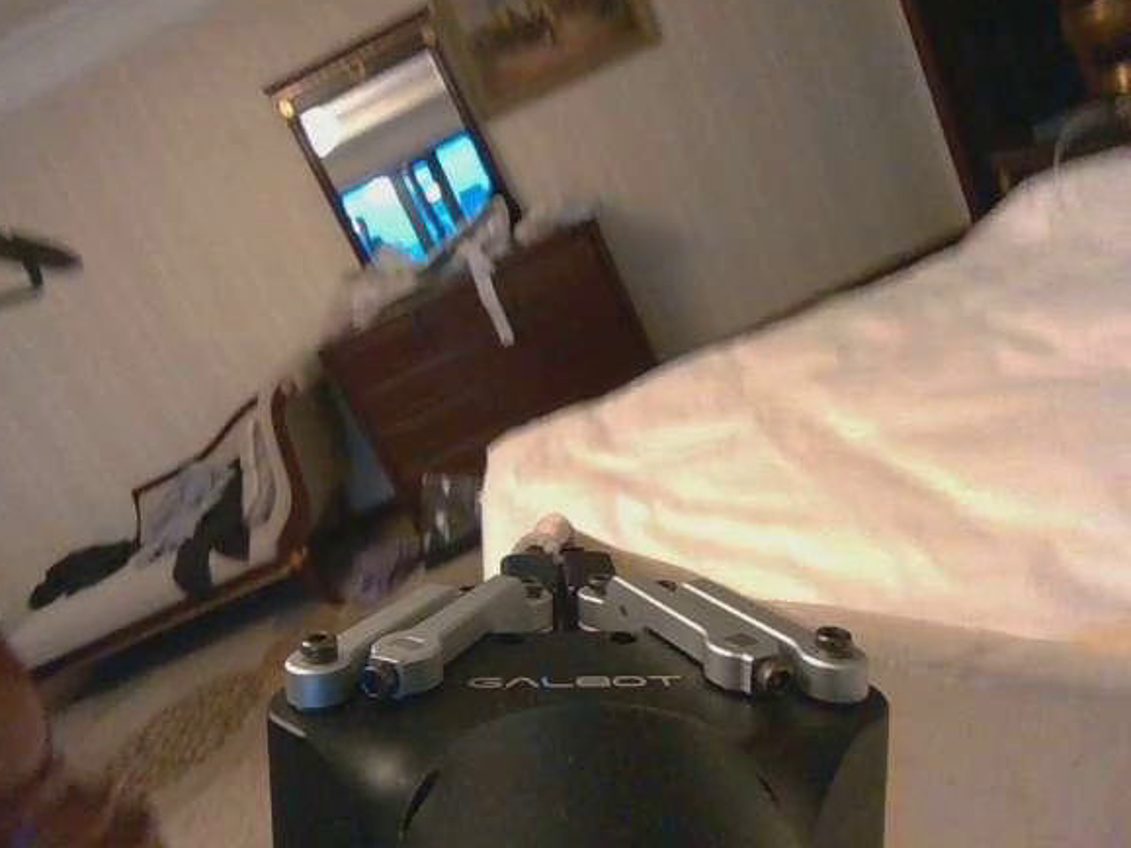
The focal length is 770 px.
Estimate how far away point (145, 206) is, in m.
3.307
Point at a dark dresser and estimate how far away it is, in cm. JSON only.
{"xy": [430, 380], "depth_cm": 299.9}
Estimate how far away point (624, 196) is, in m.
3.364
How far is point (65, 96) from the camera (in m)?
3.198
